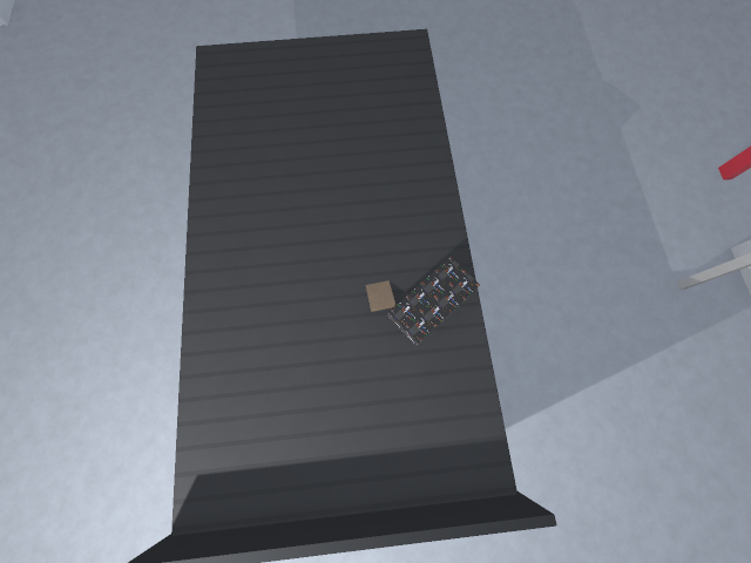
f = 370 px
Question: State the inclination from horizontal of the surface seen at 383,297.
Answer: 20°

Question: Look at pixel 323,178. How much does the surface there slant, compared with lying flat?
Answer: 0°

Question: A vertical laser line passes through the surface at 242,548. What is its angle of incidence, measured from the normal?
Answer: 89°

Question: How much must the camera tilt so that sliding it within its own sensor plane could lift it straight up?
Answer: 72°

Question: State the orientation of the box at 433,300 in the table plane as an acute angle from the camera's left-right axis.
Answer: 42°

